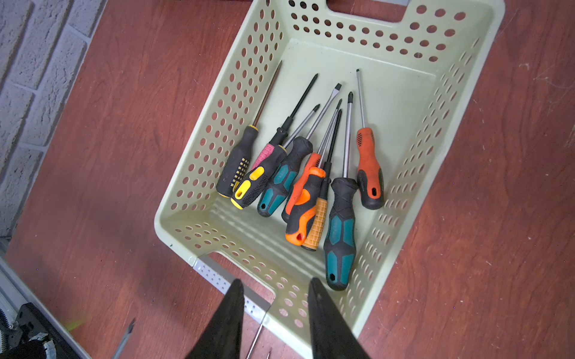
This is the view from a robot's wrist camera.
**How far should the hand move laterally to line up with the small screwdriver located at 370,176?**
Right: 94 millimetres

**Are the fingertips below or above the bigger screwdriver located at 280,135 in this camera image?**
Below

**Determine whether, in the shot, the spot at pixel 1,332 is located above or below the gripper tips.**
Below

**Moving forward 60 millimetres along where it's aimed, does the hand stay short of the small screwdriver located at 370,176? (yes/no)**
Yes

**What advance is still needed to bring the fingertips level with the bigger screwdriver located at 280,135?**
191 millimetres

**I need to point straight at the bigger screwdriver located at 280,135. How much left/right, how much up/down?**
Left: 1 millimetre, up: 18 millimetres

